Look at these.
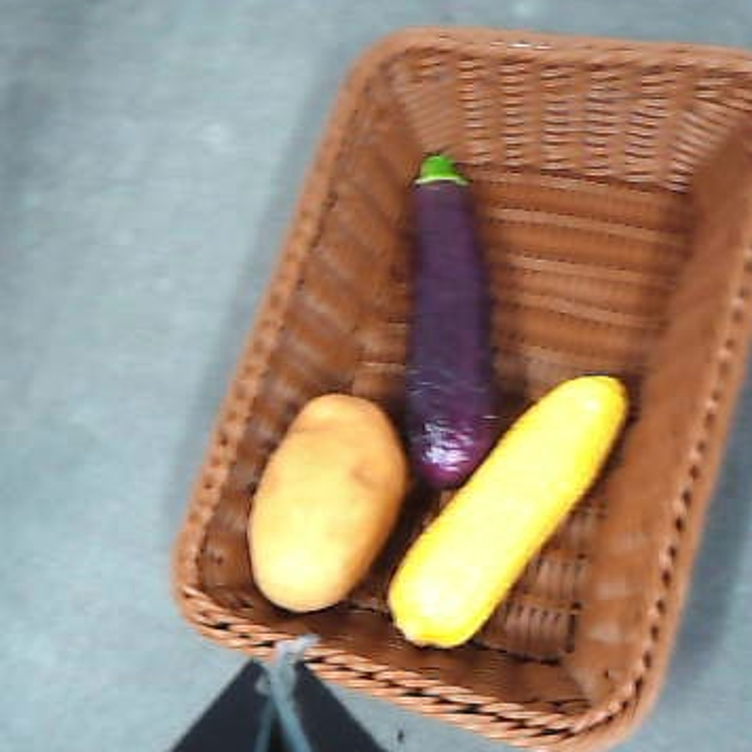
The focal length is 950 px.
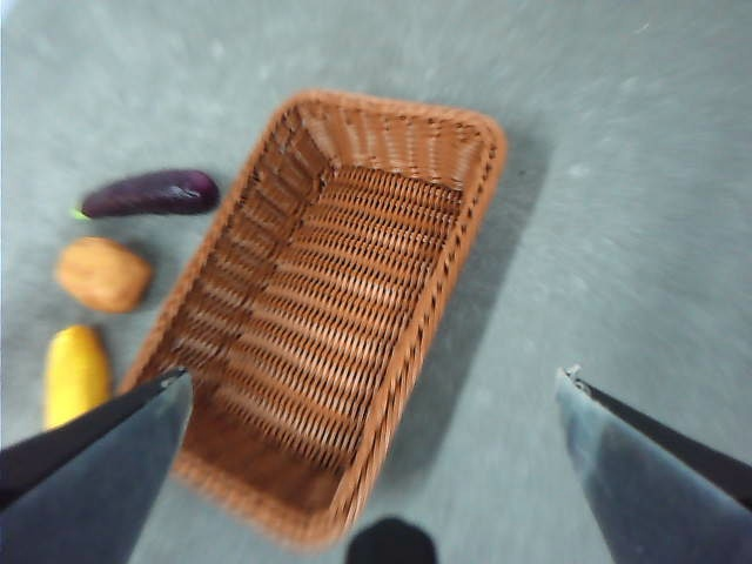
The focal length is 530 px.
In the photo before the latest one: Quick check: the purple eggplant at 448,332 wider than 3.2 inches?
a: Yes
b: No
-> b: No
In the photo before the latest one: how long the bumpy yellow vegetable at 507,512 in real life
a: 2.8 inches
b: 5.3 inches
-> b: 5.3 inches
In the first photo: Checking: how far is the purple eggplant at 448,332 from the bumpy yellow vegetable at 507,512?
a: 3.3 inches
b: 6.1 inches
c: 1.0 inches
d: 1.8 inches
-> a: 3.3 inches
